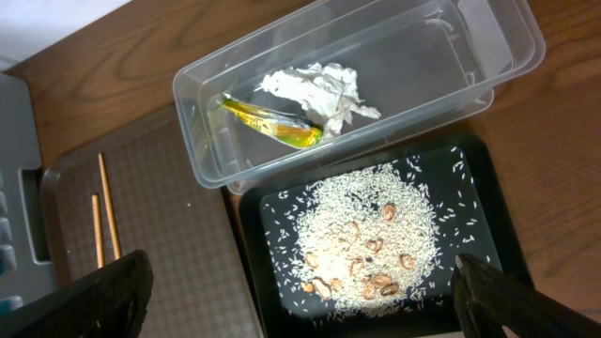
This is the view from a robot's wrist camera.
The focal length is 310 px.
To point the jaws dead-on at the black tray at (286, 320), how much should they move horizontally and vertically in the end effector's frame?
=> Move the gripper 1.5 centimetres to the left and 25.1 centimetres down.
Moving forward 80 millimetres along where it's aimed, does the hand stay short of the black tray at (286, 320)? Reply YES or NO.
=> YES
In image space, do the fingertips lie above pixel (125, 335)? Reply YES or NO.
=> YES.
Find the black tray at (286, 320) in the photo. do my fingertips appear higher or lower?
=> The fingertips are higher in the photo.
